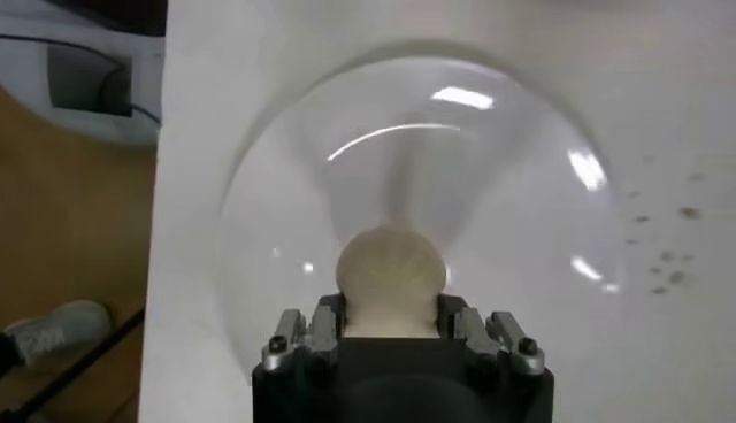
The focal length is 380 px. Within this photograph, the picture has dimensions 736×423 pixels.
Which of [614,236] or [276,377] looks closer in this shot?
[276,377]

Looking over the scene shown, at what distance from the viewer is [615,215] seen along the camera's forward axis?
12.19 inches

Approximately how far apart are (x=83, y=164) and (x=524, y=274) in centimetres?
117.2

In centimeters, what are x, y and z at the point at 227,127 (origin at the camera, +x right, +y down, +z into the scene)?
(-11.5, -6.8, 29.6)

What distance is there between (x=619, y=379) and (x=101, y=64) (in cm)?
99.9

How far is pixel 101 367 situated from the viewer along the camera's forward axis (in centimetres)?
108.1

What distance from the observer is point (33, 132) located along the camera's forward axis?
1007mm

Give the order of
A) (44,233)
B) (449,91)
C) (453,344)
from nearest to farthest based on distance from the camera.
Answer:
(453,344) → (449,91) → (44,233)

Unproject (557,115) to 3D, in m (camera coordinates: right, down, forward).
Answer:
(0.139, -0.073, 0.281)

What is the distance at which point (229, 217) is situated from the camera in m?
0.279

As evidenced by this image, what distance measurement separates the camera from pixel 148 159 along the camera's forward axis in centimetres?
102.5

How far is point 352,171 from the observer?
0.971ft

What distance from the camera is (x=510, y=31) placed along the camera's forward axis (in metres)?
0.299

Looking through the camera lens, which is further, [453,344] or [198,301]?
[198,301]

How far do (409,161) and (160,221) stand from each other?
8.08 inches

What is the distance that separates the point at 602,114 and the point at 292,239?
0.272 m

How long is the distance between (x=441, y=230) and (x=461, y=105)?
9.9 centimetres

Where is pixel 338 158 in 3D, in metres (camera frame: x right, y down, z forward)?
(-0.026, -0.043, 0.292)

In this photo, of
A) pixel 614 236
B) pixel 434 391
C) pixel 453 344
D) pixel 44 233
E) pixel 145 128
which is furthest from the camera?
pixel 44 233

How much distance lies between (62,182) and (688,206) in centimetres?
132.3

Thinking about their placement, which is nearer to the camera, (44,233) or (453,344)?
(453,344)

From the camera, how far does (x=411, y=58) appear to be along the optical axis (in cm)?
29.8

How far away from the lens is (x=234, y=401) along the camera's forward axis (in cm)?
31.4
